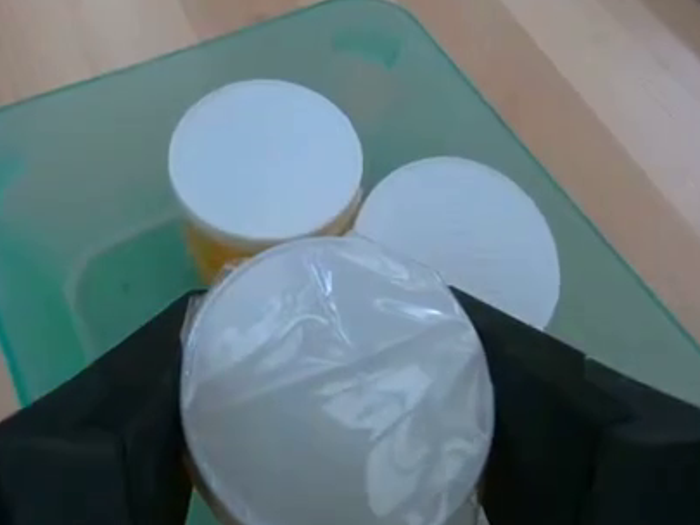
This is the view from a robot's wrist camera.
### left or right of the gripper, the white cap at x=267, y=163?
Hmm, left.

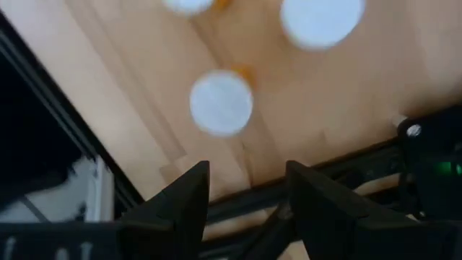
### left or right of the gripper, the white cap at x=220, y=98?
Hmm, left.

